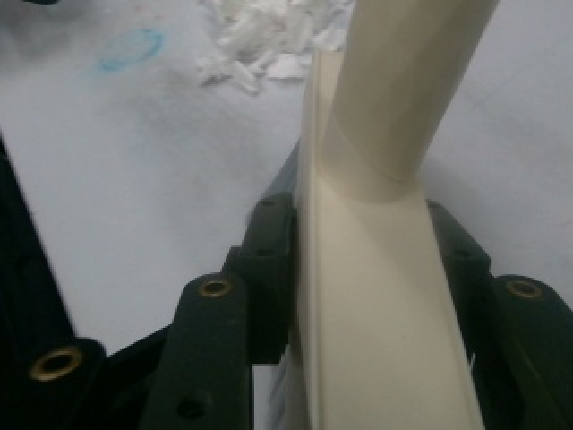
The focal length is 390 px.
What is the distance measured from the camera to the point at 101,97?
0.272m

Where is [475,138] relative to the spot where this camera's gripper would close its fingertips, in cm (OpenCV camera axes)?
(7.5, -4.3, 7.1)

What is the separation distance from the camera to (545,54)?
0.198 m

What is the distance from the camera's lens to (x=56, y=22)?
13.55 inches

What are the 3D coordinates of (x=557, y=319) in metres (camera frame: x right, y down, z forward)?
(0.044, 0.017, 0.060)

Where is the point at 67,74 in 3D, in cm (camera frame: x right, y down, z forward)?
(-16.1, -10.4, 29.8)

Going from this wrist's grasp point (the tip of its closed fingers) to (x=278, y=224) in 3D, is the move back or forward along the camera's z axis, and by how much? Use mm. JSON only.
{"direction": "back", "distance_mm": 20}

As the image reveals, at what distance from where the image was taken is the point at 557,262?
5.70 inches

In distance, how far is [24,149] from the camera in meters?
0.265

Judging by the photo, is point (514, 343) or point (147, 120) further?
point (147, 120)

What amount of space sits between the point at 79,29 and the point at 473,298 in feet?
1.203

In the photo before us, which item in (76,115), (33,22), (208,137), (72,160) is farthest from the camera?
(33,22)

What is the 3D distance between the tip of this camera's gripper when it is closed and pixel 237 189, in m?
0.102

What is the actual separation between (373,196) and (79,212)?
0.188 meters

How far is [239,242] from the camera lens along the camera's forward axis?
0.185 metres

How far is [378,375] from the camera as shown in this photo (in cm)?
6.1

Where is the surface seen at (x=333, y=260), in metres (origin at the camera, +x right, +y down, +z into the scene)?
(0.010, 0.009, 0.078)

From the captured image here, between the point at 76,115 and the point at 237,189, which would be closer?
the point at 237,189

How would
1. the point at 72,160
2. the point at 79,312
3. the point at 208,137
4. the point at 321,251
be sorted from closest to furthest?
the point at 321,251
the point at 79,312
the point at 208,137
the point at 72,160

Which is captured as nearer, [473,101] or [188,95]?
[473,101]

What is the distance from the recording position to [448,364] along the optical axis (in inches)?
2.41

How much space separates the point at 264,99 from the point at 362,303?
0.183 meters

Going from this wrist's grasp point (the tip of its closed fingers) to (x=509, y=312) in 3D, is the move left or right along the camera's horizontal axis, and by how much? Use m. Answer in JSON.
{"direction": "right", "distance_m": 0.020}

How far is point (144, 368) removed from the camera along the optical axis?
0.069m

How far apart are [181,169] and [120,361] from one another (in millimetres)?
164

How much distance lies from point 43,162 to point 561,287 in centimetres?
28.5

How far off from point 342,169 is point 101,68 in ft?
0.867
